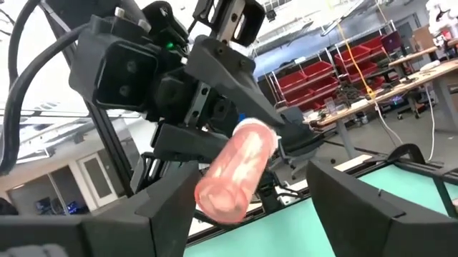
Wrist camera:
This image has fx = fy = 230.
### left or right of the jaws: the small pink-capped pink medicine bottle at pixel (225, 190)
Left

